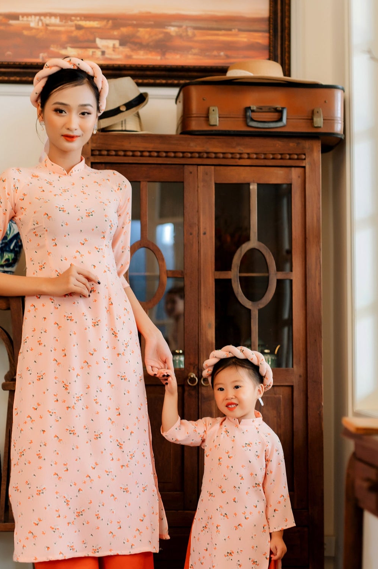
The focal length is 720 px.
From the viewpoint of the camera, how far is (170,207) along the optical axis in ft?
8.50

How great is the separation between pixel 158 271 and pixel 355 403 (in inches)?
34.4

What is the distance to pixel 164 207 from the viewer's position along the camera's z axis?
2589 mm

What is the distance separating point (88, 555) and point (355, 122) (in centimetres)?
178

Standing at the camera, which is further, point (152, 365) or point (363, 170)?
point (363, 170)

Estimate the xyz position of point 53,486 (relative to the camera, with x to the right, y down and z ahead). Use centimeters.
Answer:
(-38, 56, 199)

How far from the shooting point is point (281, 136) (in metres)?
2.62

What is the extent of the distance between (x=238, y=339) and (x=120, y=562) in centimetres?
89

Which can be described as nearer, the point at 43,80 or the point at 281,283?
the point at 43,80

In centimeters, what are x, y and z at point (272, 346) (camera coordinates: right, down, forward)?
(30, 22, 260)

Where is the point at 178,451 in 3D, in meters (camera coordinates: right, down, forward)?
(-0.04, 0.59, 2.55)

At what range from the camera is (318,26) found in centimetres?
303

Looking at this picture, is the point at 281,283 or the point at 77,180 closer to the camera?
the point at 77,180

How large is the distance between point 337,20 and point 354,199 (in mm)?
783

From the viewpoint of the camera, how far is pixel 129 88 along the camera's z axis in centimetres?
264

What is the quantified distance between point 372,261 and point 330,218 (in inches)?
13.3

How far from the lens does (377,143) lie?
108 inches

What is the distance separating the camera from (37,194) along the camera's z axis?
2110 mm

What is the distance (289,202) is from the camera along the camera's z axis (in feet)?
8.63

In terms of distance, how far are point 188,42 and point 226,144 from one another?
2.15 feet

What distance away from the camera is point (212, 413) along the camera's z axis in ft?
8.36
